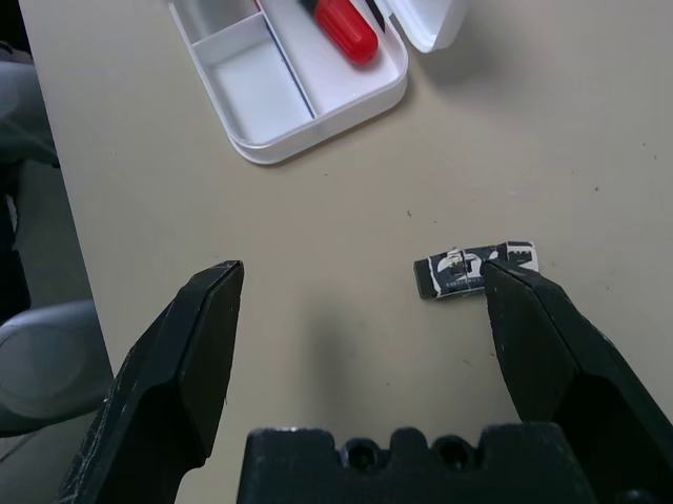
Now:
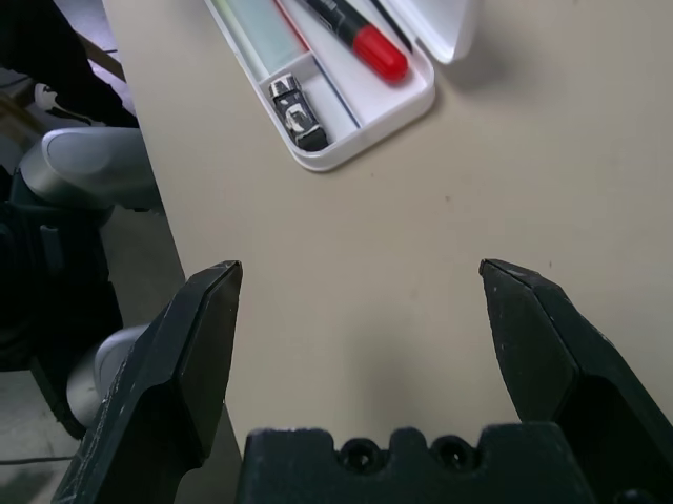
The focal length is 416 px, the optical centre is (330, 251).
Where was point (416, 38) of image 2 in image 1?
[391, 14]
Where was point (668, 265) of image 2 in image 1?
[640, 315]
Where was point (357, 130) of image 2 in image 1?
[311, 120]
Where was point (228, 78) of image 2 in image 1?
[158, 31]
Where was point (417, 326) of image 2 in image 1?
[364, 363]
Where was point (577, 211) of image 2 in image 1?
[553, 245]
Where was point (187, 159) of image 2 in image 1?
[100, 130]
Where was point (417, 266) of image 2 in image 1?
[369, 292]
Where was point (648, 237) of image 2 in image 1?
[623, 283]
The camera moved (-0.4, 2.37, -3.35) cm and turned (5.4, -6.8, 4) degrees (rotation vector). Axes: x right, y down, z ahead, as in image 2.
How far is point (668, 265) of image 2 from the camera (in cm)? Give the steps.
Match in image 1: (640, 315)
Lens distortion: small
With the camera's turn undone = (640, 315) rotated by (-5.4, 6.8, -4) degrees = (737, 338)
Parallax in y = 338 - 265 = 73 px
Pixels from centre = 338 - 251 = 87 px
Depth = (focal length × move down - pixels from centre × move ahead) / parallax = (416 × 2.37 - 87 × (-3.35)) / 73 = (985.92 - (-291.45)) / 73 = 1277.37 / 73 = 17.5 cm
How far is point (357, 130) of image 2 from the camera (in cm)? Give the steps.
Match in image 1: (311, 120)
Lens distortion: small
With the camera's turn undone = (311, 120) rotated by (-5.4, 6.8, -4) degrees = (353, 162)
Parallax in y = 162 - 130 = 32 px
Pixels from centre = 162 - 251 = -89 px
Depth = (focal length × move down - pixels from centre × move ahead) / parallax = (416 × 2.37 - (-89) × (-3.35)) / 32 = (985.92 - 298.15) / 32 = 687.77 / 32 = 21.5 cm
